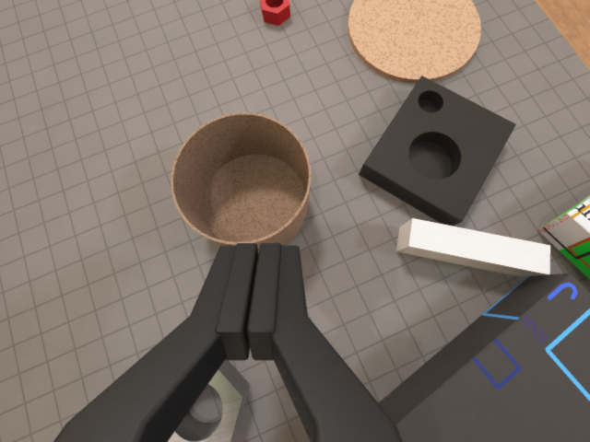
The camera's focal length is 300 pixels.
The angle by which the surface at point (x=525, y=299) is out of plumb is 0 deg.
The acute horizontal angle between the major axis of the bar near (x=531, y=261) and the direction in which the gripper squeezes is 12 deg.
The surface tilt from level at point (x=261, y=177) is 0 deg.
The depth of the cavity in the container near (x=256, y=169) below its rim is 4 cm.
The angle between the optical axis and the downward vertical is 13 deg.
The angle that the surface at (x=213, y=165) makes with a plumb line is 3 deg.
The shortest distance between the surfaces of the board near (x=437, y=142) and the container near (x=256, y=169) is 3 cm.
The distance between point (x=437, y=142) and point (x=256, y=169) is 11 cm.
